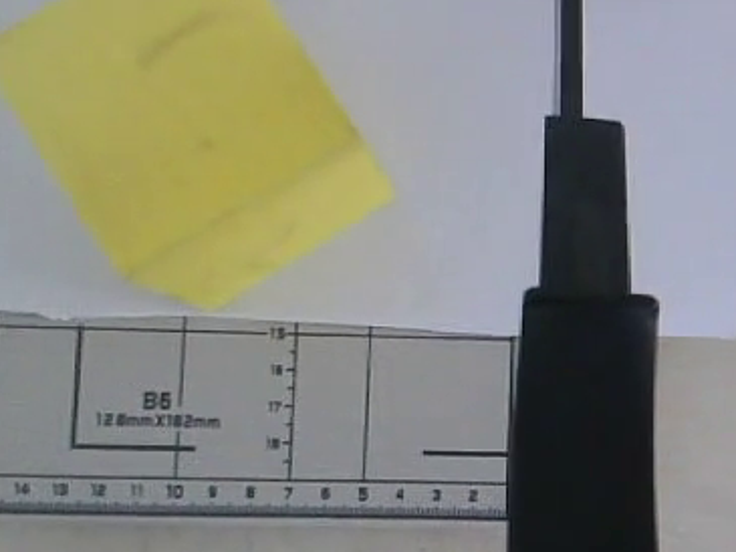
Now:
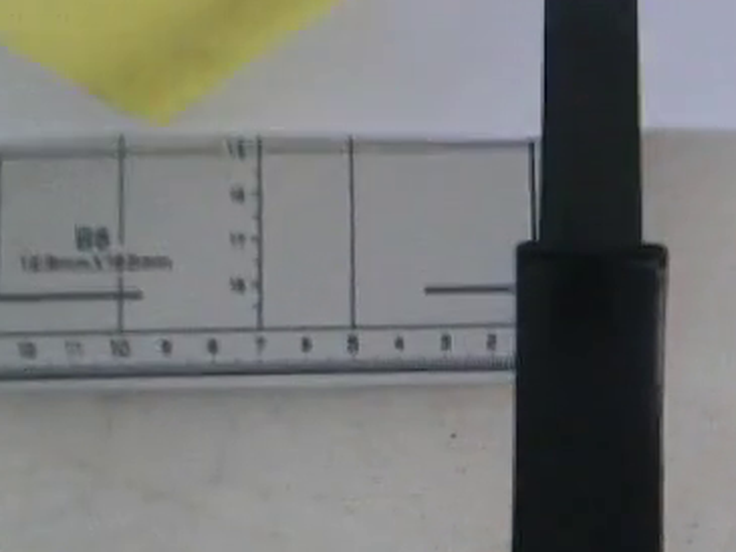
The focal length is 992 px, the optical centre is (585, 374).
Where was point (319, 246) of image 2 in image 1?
[340, 414]
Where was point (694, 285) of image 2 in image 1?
hidden
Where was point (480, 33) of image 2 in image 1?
[477, 253]
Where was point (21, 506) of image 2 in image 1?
out of view
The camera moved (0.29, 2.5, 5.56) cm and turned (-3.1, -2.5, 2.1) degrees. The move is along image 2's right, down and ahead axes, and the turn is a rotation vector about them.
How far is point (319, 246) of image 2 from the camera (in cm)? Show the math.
Same point in image 1: (340, 414)
Lens distortion: small
Corrected for the turn = (340, 414) rotated by (3.1, 2.5, -2.1) degrees = (386, 368)
Disparity in y = 368 - 246 = 122 px
Pixels from centre = 368 - 374 = -6 px
Depth = (focal length * move down - pixels from centre * move ahead) / disparity = (992 * 2.5 - (-6) * 5.56) / 122 = (2480 - (-33.36)) / 122 = 2513.36 / 122 = 20.6 cm
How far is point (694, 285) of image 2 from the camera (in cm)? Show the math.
Same point in image 1: hidden, so can't triangulate
Estimated depth ~ 23.9 cm
